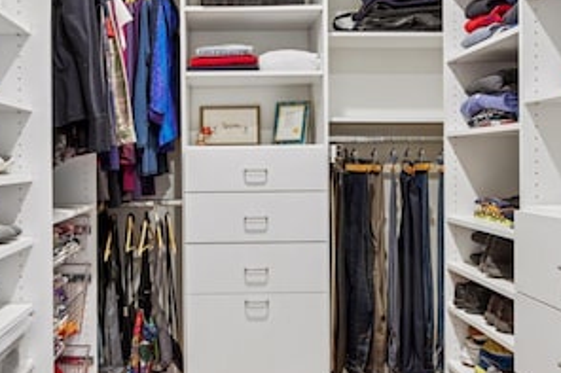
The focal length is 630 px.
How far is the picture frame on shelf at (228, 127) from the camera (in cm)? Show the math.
Opposite edges: (198, 125), (260, 125)
Actual size ≈ 29.5 cm
Size in the image = 260 − 198 = 62 px
Depth = focal length × actual size ÷ size in the image = 630 × 29.5 ÷ 62 = 299.8 cm
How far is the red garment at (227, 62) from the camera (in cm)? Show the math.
Opposite edges: (188, 63), (258, 62)
Actual size ≈ 30.1 cm
Size in the image = √((258 − 188)² + (63 − 62)²) = 70 px
Depth = focal length × actual size ÷ size in the image = 630 × 30.1 ÷ 70 = 270.9 cm
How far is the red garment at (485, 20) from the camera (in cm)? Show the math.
Opposite edges: (463, 30), (513, 7)
Actual size ≈ 18.8 cm
Size in the image = √((513 − 463)² + (30 − 7)²) = 55 px
Depth = focal length × actual size ÷ size in the image = 630 × 18.8 ÷ 55 = 215.3 cm
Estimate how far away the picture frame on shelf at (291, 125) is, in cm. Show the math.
Opposite edges: (291, 101), (291, 144)
Actual size ≈ 20.3 cm
Size in the image = 144 − 101 = 43 px
Depth = focal length × actual size ÷ size in the image = 630 × 20.3 ÷ 43 = 297.4 cm
